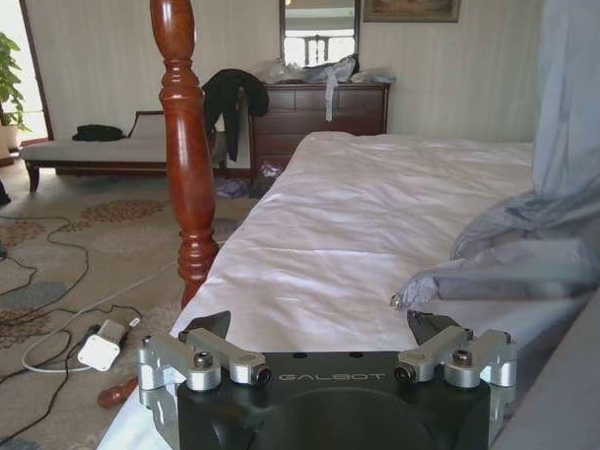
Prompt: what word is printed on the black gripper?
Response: galbot

Prompt: Can you tell how far the bed seen at column 347, row 216 is from the camera? I need it in meters. Return JSON.
Response: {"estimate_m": 0.66}

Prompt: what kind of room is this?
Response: a bedroom

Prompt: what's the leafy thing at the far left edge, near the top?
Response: a potted plant

